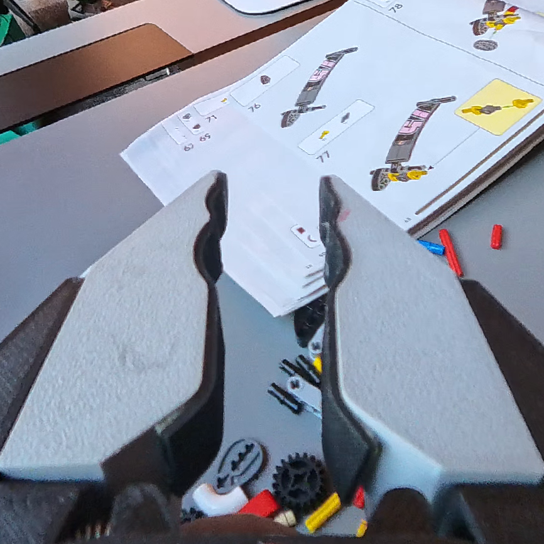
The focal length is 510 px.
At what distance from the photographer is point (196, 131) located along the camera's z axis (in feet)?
1.156

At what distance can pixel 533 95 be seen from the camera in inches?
11.42

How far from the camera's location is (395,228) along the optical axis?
4.23 inches

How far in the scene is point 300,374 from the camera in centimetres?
22.7

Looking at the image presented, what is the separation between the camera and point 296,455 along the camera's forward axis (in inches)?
8.04

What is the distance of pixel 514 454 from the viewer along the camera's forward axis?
0.067 meters

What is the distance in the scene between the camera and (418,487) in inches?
2.63

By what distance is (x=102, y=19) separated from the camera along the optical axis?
19.95 inches

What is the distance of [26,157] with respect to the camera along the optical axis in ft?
1.181
